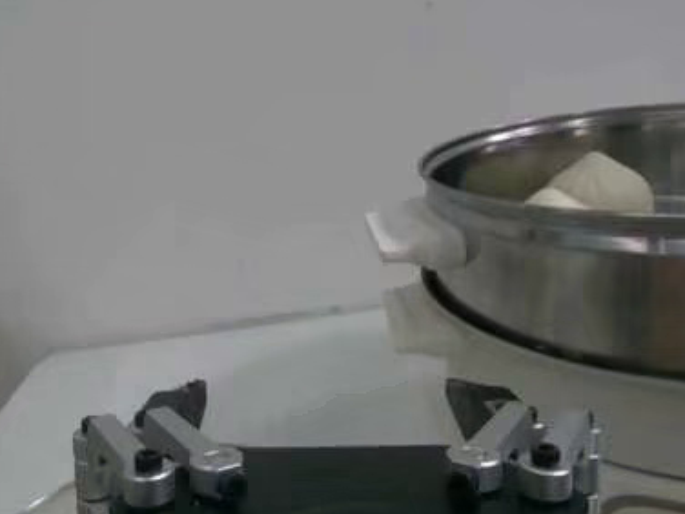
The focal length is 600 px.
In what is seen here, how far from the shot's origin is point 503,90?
25.72 inches

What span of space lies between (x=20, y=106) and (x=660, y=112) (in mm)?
592

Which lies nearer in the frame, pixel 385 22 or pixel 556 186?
pixel 556 186

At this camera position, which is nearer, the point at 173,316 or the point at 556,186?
the point at 556,186

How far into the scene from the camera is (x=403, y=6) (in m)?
0.61

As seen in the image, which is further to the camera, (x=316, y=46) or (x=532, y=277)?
(x=316, y=46)

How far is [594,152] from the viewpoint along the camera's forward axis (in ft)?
1.45

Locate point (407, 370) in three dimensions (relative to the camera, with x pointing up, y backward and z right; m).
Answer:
(-0.105, -0.564, 0.058)

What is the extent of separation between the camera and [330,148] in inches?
25.64

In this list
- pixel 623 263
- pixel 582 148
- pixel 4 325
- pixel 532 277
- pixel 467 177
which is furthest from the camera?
pixel 4 325

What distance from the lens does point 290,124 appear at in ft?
2.10

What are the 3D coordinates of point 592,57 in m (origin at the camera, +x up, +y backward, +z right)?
(0.210, -0.653, 0.262)

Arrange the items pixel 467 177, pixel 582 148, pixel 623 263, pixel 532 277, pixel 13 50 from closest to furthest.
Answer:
pixel 623 263 → pixel 532 277 → pixel 467 177 → pixel 582 148 → pixel 13 50

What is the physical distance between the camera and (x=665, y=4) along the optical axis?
2.115ft

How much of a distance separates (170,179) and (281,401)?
27.3 cm

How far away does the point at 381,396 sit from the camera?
20.83 inches

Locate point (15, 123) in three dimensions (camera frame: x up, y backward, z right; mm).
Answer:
(141, -604, -345)

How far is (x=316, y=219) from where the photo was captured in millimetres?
674

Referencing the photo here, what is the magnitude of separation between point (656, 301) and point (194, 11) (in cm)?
50.9

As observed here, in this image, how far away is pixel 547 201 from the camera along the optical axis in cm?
38.5

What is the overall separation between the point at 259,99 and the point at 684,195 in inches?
15.54

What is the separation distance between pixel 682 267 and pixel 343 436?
11.88 inches

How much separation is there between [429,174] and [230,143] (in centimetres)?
32.2
